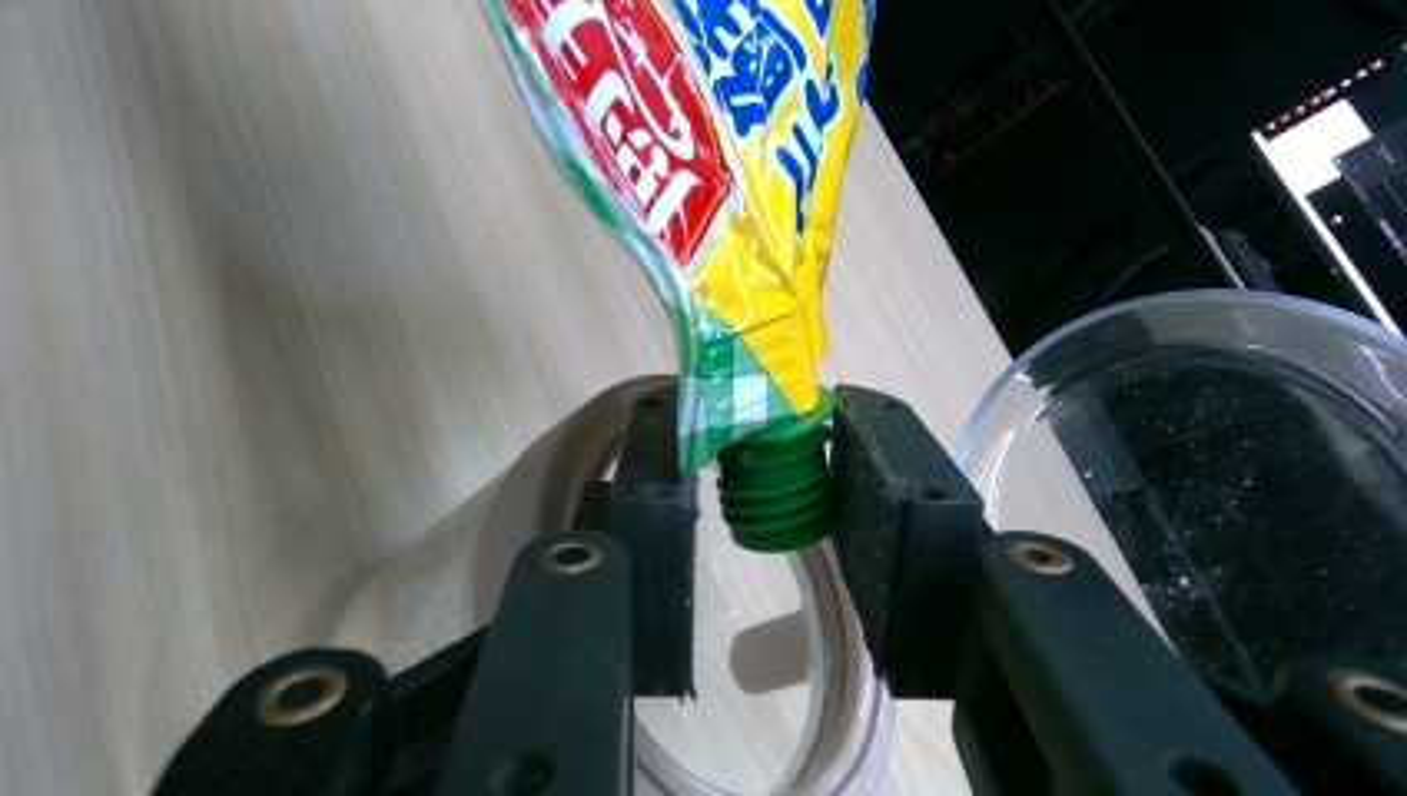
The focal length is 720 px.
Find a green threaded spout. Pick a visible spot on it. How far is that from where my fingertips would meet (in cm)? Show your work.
Where the fingertips would meet: pixel (759, 439), depth ≈ 11.2 cm
Green threaded spout: pixel (781, 489), depth ≈ 9.2 cm
Ahead = object depth − fingertip depth = 9.2 − 11.2 = -2.0 cm
Right of the fingertips ≈ 0.1 cm
Down from the fingertips ≈ 0.5 cm
Distance = √(ahead² + right² + down²) = √((-2.0)² + 0.1² + 0.5²) = 2.1 cm
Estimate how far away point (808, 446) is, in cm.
9.3
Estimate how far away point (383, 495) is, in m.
0.184
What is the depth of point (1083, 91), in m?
1.082
